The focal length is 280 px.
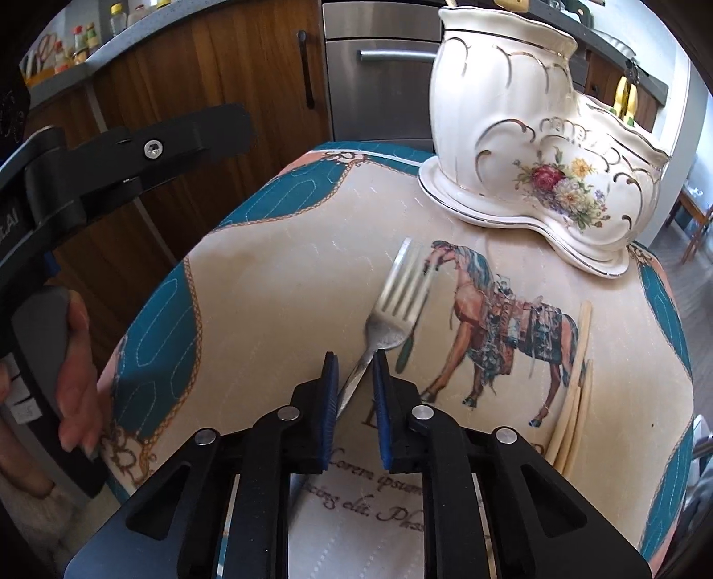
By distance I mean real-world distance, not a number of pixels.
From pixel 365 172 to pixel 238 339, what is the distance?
173mm

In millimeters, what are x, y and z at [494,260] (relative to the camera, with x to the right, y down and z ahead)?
(90, -22, 163)

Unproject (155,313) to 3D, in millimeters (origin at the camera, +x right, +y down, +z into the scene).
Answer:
(-134, 13, 147)

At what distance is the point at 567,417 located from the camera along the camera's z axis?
98mm

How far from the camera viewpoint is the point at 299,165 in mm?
245

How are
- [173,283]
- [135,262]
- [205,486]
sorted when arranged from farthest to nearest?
[135,262]
[173,283]
[205,486]

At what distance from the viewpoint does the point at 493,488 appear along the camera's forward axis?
52mm

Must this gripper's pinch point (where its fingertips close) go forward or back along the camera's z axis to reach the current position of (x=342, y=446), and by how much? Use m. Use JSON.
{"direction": "back", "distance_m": 0.024}

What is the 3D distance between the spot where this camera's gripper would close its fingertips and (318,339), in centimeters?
2.6

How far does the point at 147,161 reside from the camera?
4.8 cm

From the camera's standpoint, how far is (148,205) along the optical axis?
0.482 m

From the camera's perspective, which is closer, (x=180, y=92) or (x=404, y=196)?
(x=404, y=196)

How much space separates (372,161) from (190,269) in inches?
7.23

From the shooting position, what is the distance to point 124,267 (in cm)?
42.9

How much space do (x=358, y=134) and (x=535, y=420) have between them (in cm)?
51.8

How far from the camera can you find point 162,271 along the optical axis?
1.867ft

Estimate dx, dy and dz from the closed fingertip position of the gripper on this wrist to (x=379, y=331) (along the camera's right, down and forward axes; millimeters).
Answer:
(11, -18, 10)

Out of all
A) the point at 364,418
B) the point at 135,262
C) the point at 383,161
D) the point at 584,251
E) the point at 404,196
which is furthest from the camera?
the point at 135,262

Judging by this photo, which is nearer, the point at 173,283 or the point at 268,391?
the point at 268,391

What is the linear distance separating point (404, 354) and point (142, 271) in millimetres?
635

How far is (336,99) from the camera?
39.4 cm

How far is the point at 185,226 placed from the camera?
21.87 inches

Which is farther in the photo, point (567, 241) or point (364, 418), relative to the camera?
point (567, 241)

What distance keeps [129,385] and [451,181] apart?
0.248 metres

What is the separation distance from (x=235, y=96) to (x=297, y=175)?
314 mm

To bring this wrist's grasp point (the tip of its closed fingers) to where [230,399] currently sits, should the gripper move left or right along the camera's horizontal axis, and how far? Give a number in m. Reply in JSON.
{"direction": "left", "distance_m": 0.063}

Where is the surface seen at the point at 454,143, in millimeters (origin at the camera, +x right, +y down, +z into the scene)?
(57, -89, 137)
